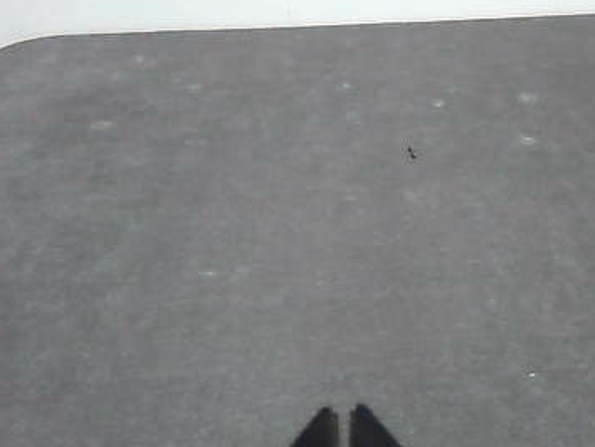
1. depth from camera for the spot at pixel (237, 215)
I need it in cm. Digits only.
42.0
2. Measure the spot at pixel (264, 78) to the spot at pixel (404, 49), straight line. I need it in cm. Digits only.
12.6
3. Please verify whether the lens is less than 20 cm from the spot at pixel (392, 177). Yes or no?
no
4. Which sits in front relative to the camera, the spot at pixel (321, 382) or the spot at pixel (264, 78)?
spot at pixel (321, 382)
5. From the camera, how far is the spot at pixel (404, 49)? I need it in cm. Digits only.
64.4
6. Report the depth value at the spot at pixel (190, 437). I need it in cm. Digits only.
28.3
7. Camera-to-spot at pixel (111, 436) range? I need it in cm. Digits only.
28.6
8. I want to know how far the spot at pixel (190, 437) is from the spot at pixel (392, 177). I need it in cm. Digits only.
21.9
